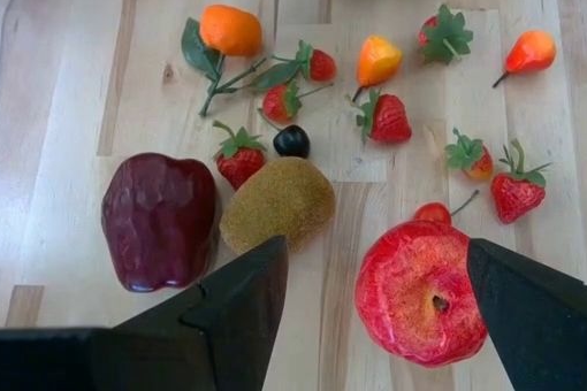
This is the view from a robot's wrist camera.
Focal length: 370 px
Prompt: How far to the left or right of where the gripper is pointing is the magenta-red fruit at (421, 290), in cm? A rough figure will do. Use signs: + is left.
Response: -3

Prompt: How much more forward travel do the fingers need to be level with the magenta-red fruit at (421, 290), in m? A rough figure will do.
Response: 0.06

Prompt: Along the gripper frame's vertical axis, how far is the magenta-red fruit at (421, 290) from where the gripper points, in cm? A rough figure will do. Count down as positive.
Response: 6

